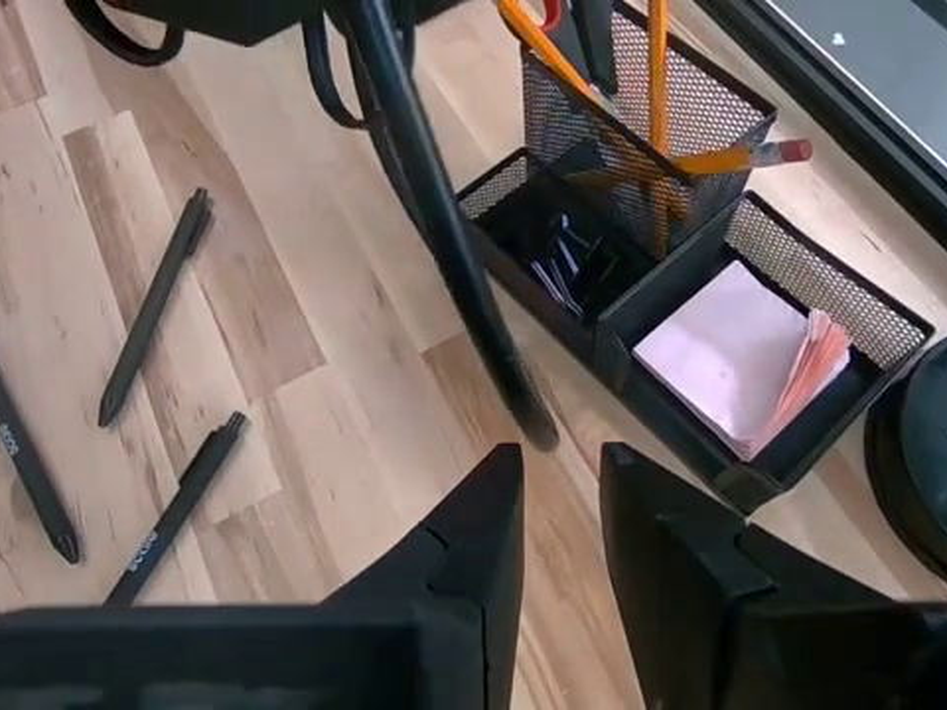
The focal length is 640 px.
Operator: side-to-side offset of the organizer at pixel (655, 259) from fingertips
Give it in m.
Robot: 0.058 m right
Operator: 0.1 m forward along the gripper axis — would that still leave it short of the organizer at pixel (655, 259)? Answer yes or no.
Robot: Yes
